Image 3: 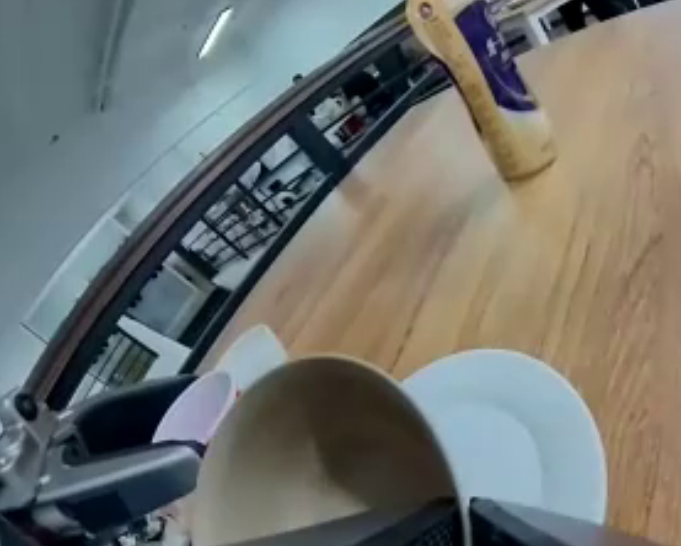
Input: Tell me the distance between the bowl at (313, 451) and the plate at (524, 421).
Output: About 9.8 centimeters.
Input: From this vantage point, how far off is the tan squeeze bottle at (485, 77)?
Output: About 28.1 centimeters.
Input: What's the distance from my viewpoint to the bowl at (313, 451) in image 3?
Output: About 14.7 centimeters.
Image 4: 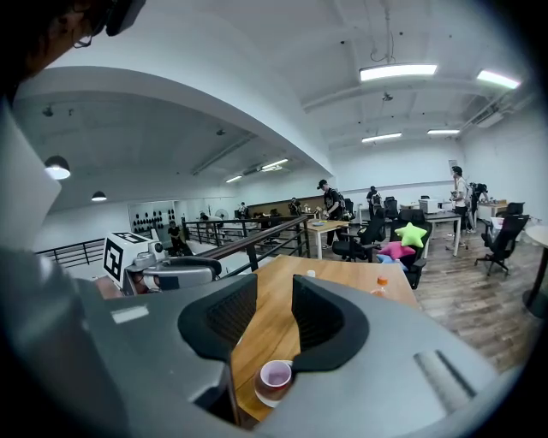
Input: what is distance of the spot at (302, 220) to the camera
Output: About 201.8 centimeters.
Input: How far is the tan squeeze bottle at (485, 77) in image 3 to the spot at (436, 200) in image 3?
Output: About 16.6 centimeters.
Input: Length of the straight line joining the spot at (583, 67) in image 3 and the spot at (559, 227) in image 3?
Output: About 38.5 centimeters.
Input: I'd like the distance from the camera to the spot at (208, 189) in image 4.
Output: About 576.3 centimeters.
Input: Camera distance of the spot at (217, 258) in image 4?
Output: About 82.0 centimeters.
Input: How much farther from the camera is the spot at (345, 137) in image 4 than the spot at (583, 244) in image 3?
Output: 365.8 centimeters.
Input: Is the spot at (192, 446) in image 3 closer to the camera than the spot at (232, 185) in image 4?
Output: Yes.
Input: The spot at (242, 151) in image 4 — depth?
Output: About 449.5 centimeters.
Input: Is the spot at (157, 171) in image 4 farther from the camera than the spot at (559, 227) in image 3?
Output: Yes.
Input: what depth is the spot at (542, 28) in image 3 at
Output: About 157.1 centimeters.
